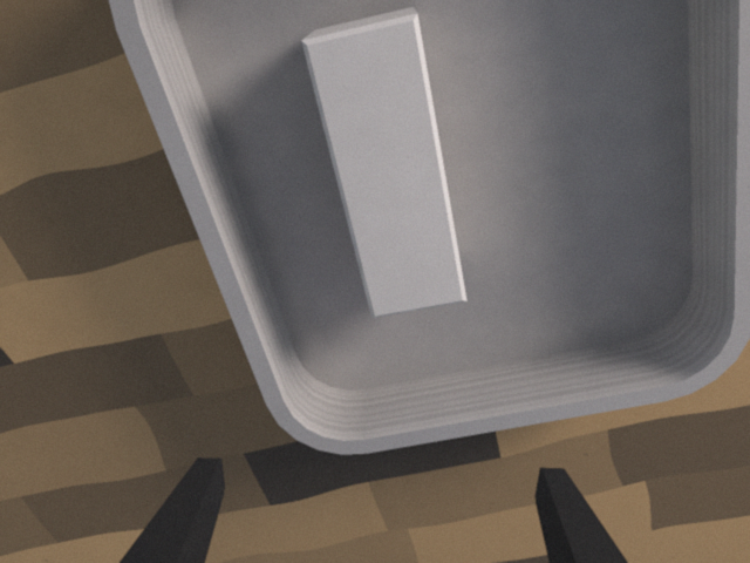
In which lateral direction, left or right, does the tray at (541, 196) sit relative to the gripper? -> right
In which lateral direction, left or right, does the point at (336, 209) sit relative to the gripper? -> left
In which lateral direction, left or right, does the point at (420, 371) sit relative to the gripper? -> right
In which lateral direction, left or right, does the point at (622, 336) sit relative to the gripper? -> right
What planar move lines the claw up with the block, no forward motion (mm)? -> 1 millimetre to the right, 52 millimetres up
How far away along the pointing direction is the tray from the gripper fingertips (mm)? -> 95 millimetres
In the gripper's frame of reference, is the tray up or down from the jaws' axis, and how much (mm)? -> 31 millimetres up
With 96 millimetres more along my pointing direction, would I still be short of the block? (Y/N) -> N
